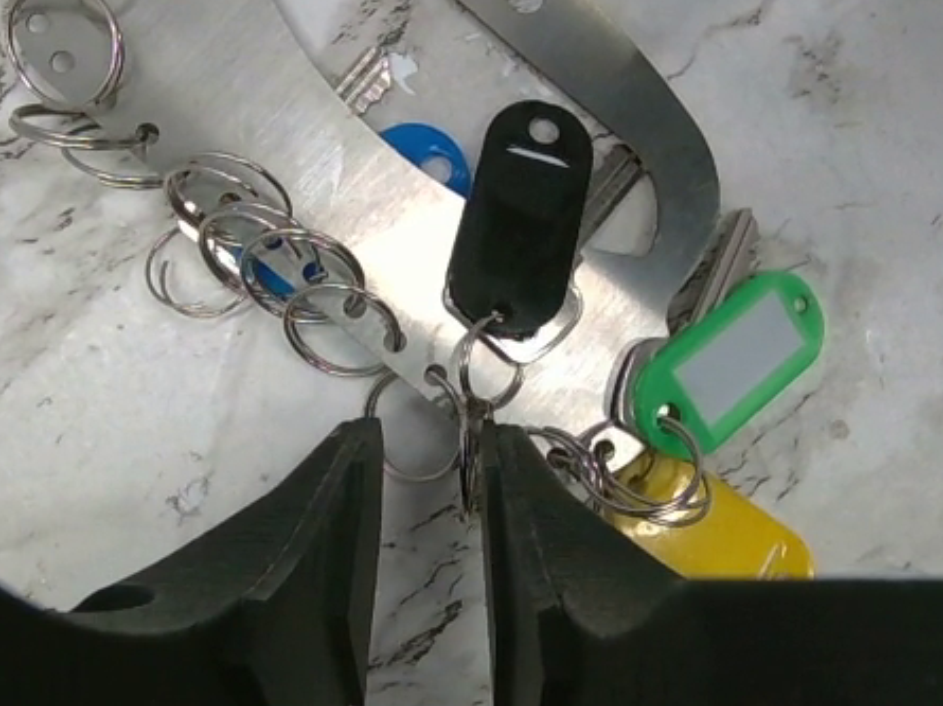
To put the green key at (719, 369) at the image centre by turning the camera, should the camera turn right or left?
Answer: Right.
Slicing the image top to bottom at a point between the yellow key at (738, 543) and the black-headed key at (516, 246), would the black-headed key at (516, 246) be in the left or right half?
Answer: Left.
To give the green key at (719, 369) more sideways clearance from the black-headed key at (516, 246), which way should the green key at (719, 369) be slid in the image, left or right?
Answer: Right.
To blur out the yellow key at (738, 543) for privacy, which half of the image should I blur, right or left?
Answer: Right.
